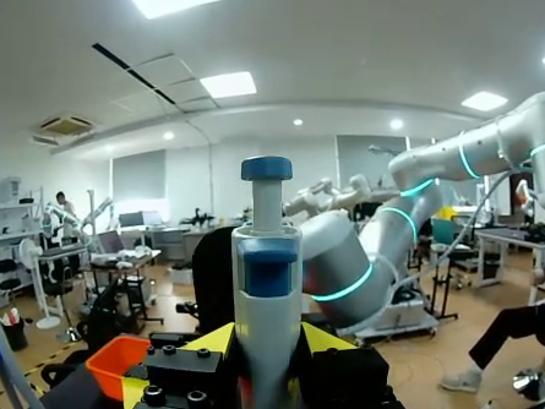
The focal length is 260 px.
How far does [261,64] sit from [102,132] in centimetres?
308.4

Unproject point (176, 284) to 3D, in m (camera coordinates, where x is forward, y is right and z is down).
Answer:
(3.564, -1.426, 1.180)

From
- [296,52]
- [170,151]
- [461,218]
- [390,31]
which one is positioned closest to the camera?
[390,31]

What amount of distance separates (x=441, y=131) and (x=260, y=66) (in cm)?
398.4

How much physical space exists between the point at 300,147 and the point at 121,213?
170.31 inches

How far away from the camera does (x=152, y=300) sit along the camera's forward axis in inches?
111.31

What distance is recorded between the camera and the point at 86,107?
2648 mm

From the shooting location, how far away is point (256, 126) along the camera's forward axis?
4545mm

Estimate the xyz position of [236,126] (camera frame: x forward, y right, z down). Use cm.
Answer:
(447.8, -62.3, -139.5)

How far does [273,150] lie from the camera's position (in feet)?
17.35

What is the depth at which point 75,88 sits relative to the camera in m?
2.11

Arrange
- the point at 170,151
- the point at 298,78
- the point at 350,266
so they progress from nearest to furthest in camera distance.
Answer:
the point at 350,266 < the point at 298,78 < the point at 170,151

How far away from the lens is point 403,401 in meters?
1.04

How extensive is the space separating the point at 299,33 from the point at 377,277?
2297mm

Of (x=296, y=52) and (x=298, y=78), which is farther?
(x=298, y=78)

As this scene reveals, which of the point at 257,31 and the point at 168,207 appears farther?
the point at 168,207

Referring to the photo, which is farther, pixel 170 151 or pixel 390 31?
pixel 170 151

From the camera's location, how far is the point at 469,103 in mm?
2963

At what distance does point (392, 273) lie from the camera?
13.96 inches

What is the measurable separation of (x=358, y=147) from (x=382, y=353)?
4.38 metres

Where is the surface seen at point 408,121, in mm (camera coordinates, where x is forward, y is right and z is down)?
(4041, 2416, -1521)

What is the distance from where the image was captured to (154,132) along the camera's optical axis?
13.590 feet

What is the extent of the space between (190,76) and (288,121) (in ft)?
6.84
